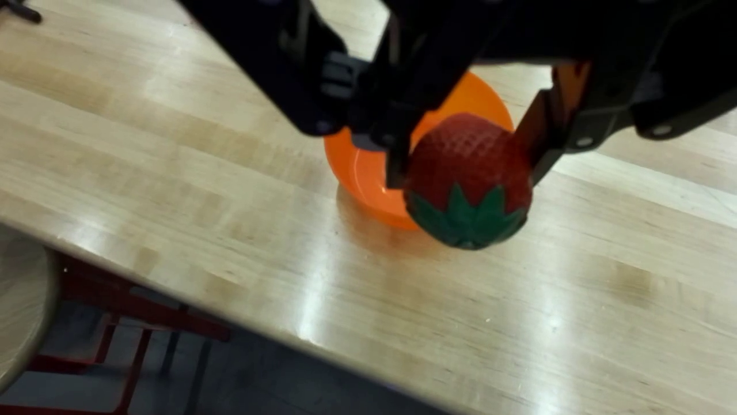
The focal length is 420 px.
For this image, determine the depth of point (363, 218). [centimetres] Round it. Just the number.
33
